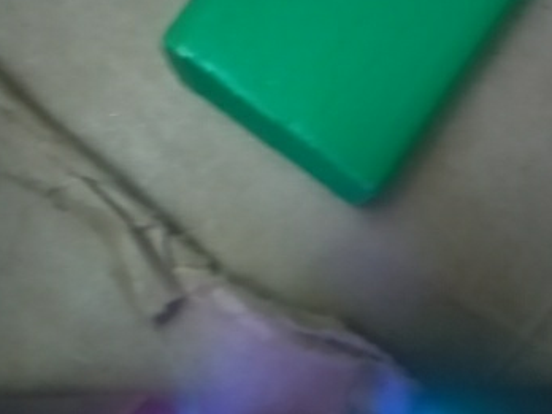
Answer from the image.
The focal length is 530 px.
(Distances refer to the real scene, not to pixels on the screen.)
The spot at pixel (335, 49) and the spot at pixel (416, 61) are 1cm apart.
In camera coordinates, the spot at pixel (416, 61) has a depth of 7cm.
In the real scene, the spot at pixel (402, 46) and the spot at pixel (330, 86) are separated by 1cm, point to point.
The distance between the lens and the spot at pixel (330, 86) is 7cm.
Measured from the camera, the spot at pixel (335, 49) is 7cm away.
